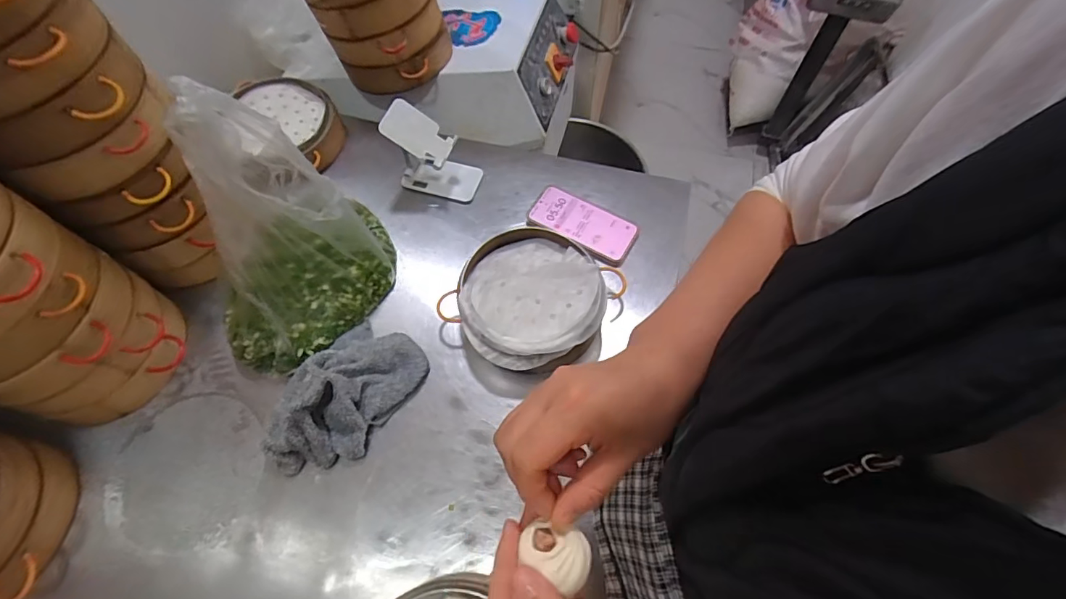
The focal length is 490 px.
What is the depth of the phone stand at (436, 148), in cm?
67.5
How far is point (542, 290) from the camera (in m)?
0.543
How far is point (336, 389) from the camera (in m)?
0.506
